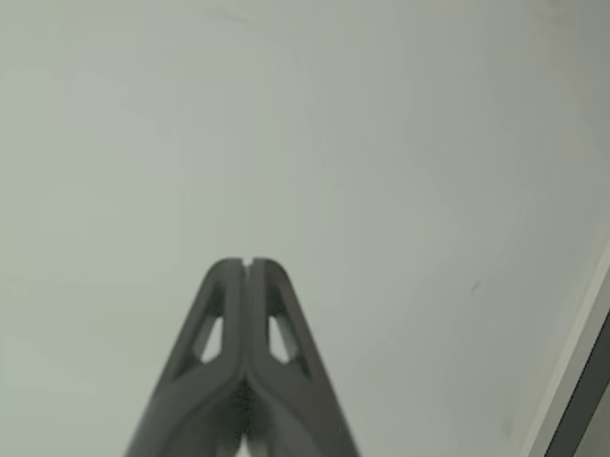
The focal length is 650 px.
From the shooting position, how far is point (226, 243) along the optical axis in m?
0.62

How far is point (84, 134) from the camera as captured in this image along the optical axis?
0.55 m

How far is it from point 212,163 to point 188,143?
2.8 centimetres

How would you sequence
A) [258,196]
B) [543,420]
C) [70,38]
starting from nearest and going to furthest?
[70,38] → [258,196] → [543,420]

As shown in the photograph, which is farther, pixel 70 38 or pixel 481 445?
pixel 481 445

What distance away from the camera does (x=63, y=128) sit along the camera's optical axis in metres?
0.55

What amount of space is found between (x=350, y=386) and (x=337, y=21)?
1.314 ft

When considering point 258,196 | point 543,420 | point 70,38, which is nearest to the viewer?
point 70,38

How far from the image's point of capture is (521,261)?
0.68m

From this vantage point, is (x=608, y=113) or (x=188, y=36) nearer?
(x=188, y=36)

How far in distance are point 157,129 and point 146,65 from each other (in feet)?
0.19

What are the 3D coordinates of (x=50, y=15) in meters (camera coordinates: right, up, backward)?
(-0.209, 0.174, -0.502)

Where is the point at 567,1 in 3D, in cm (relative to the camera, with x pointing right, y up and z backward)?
(21.9, 19.3, -56.2)

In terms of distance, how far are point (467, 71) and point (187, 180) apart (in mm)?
269

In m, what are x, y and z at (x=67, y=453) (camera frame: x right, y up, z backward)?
(-0.283, -0.265, -0.723)

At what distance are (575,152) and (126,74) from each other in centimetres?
42.4

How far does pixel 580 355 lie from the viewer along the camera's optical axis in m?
0.74

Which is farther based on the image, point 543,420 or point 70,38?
point 543,420

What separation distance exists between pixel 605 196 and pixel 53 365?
0.60 metres

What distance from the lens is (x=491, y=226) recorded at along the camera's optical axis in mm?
657

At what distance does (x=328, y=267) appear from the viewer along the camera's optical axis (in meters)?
0.65

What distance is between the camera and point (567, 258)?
2.263 ft

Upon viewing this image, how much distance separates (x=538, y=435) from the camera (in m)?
0.80
